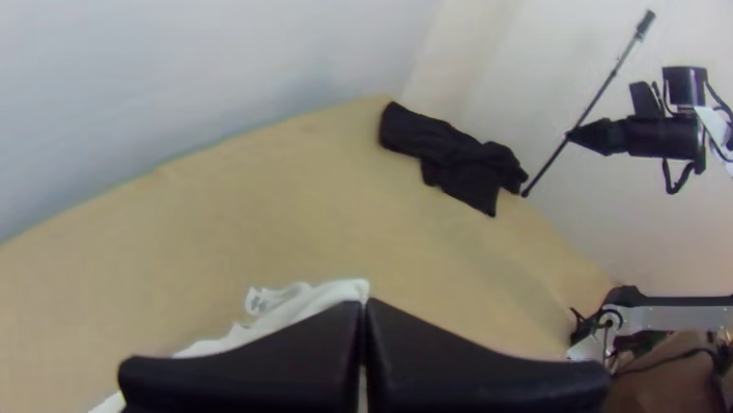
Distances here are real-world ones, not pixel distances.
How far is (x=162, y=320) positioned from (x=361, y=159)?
0.442 meters

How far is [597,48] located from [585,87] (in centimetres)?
20.4

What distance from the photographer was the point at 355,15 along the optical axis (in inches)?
27.24

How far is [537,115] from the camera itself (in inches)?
63.68

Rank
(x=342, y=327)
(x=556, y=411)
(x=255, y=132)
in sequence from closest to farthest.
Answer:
(x=556, y=411)
(x=342, y=327)
(x=255, y=132)

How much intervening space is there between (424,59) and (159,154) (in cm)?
89.7

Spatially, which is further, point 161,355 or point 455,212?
point 455,212

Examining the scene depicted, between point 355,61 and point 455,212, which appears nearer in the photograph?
point 455,212

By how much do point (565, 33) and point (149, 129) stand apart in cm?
167.9

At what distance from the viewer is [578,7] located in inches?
48.80

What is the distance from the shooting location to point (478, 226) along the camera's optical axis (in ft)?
2.097

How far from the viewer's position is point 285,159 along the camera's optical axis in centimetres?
59.3

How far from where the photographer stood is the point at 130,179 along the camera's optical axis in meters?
0.484

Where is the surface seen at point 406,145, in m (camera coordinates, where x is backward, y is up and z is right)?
(-0.697, 0.120, 0.080)

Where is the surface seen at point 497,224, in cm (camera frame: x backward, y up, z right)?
(-66.6, -3.5, 25.5)

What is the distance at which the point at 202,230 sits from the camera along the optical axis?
44.2 centimetres

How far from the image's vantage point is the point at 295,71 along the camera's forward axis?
26.43 inches

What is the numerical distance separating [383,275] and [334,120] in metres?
0.363

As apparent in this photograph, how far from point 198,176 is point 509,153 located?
2.059 feet

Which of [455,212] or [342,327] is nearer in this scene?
[342,327]

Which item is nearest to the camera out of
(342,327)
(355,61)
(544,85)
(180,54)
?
(342,327)

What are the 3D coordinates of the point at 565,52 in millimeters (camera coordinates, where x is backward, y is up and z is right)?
(-1379, 726, 933)

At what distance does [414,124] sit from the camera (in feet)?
2.416
